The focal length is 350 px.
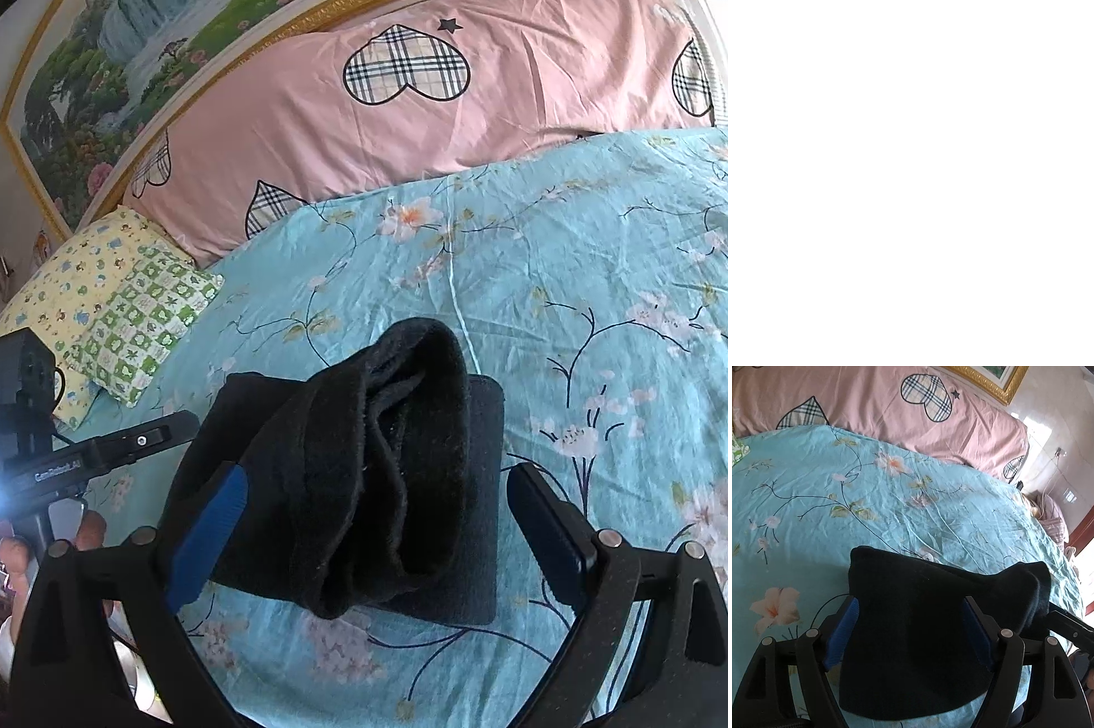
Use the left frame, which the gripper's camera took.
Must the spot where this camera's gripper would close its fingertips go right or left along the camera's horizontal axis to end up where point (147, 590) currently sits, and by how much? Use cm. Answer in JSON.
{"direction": "left", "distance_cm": 5.0}

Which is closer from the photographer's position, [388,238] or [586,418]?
[586,418]

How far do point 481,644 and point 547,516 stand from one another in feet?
0.29

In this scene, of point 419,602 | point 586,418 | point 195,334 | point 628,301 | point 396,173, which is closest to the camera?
point 419,602

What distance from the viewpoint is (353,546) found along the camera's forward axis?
11.1 cm

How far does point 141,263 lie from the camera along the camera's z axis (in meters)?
0.66

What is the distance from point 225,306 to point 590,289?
0.60 m

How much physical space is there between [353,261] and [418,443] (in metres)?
0.41

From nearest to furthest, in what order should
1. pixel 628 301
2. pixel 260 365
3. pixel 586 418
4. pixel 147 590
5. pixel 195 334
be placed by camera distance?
pixel 147 590 < pixel 586 418 < pixel 628 301 < pixel 260 365 < pixel 195 334

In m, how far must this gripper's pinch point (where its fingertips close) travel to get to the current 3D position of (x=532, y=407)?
0.11

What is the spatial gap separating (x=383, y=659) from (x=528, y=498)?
0.396 feet

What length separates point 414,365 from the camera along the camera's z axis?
5.34 inches

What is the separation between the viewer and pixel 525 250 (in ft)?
0.99

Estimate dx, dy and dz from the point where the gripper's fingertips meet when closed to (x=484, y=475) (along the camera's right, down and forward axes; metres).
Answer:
(0.047, 0.010, 0.009)

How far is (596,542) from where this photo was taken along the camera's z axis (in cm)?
6.3

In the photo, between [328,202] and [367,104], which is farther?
[328,202]

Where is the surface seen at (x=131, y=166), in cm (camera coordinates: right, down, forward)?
(-78.9, -66.8, 81.9)

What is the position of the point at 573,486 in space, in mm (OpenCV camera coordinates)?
(103, 61, 140)

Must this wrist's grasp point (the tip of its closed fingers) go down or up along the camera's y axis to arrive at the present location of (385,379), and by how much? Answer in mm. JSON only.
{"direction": "up", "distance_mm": 32}

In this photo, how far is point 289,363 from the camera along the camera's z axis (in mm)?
385

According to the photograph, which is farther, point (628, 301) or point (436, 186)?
point (436, 186)

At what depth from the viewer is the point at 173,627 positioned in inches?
1.63

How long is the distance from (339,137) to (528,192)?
344 mm

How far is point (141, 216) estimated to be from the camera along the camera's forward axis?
2.317ft

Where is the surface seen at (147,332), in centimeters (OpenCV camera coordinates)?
(-45.0, -6.7, 61.0)

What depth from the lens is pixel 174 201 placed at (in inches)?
25.73

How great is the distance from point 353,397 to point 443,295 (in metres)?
0.24
